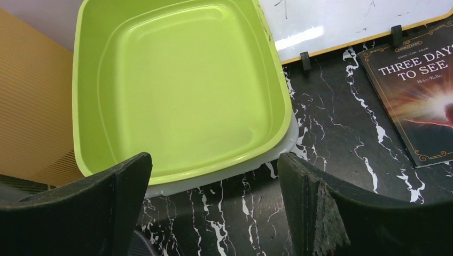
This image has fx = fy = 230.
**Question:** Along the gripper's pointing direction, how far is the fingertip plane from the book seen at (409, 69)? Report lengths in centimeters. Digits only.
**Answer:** 22.1

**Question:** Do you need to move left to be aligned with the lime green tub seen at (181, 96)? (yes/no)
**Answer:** yes

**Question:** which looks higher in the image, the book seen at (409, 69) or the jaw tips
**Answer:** the book seen at (409, 69)

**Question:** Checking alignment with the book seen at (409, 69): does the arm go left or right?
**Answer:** right

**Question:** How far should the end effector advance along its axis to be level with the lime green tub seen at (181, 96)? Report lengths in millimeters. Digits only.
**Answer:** 212

